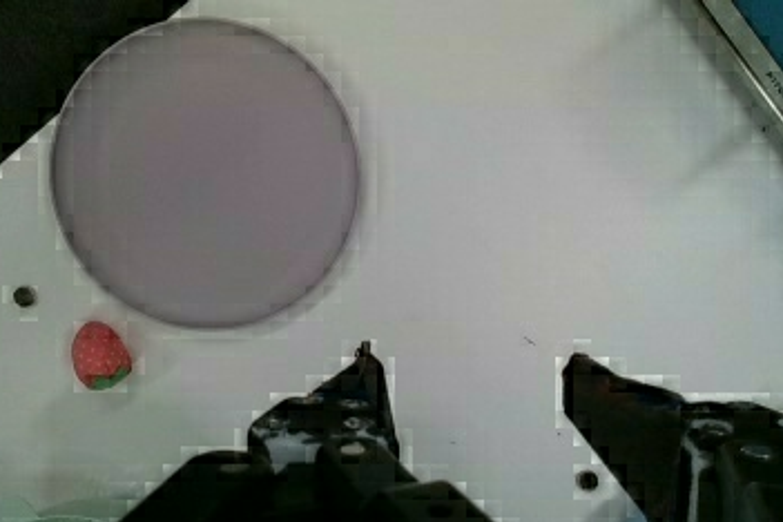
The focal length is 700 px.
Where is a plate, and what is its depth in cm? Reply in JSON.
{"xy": [204, 170], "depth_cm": 49.5}
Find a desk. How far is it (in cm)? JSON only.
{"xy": [549, 201], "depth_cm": 52.2}
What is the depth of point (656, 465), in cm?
13.3
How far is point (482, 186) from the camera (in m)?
0.518
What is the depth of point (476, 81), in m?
0.512
